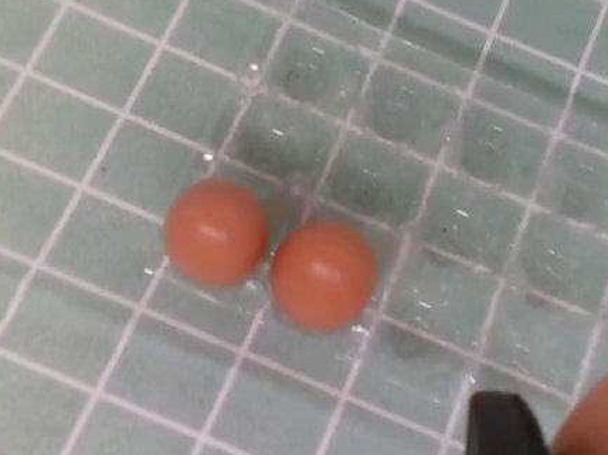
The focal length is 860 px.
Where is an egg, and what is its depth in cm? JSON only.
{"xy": [217, 230], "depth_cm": 32.7}
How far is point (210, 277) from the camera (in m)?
0.341
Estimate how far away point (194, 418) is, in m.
0.359
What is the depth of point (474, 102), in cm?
42.3
